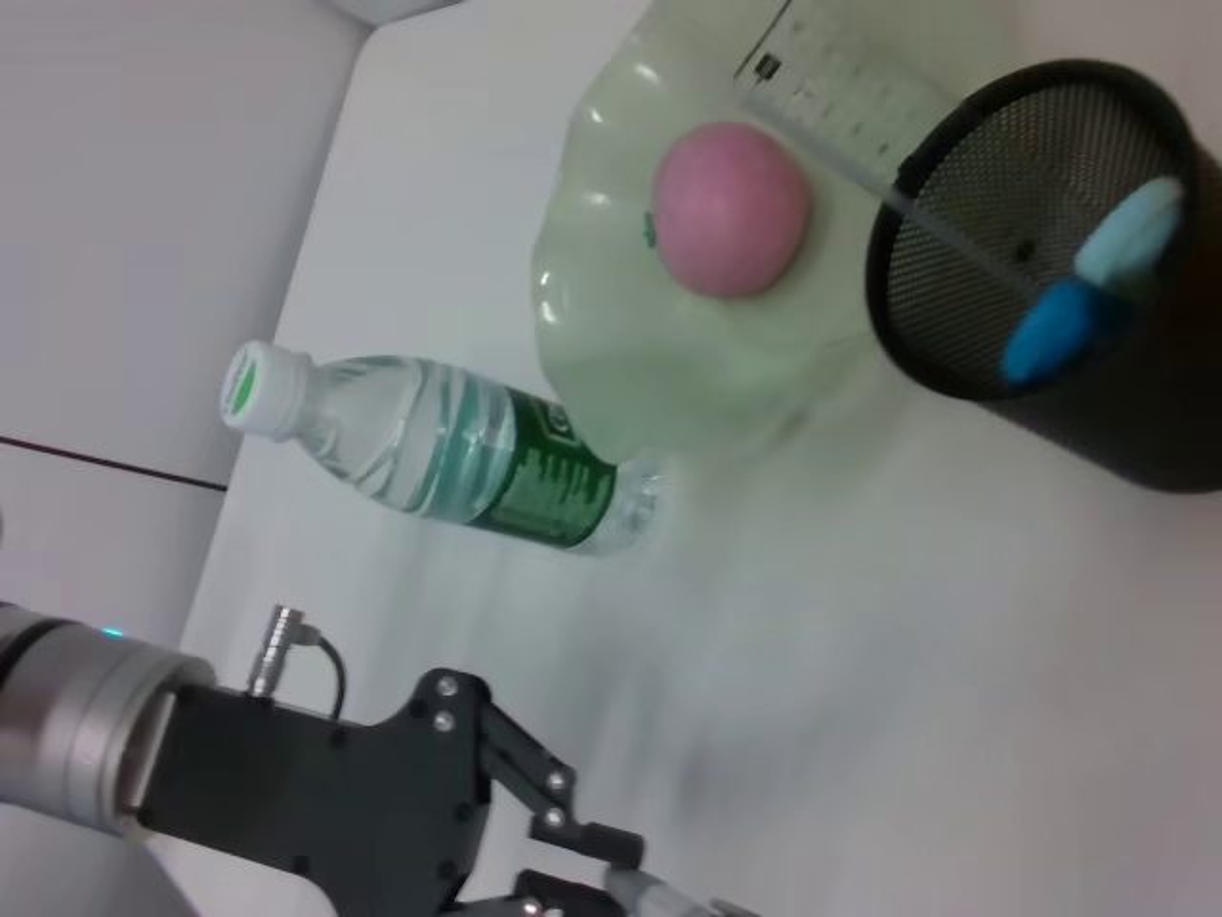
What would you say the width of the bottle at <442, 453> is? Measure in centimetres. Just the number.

5.8

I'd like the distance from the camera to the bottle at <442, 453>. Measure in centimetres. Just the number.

42.3

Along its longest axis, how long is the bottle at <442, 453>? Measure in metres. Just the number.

0.177

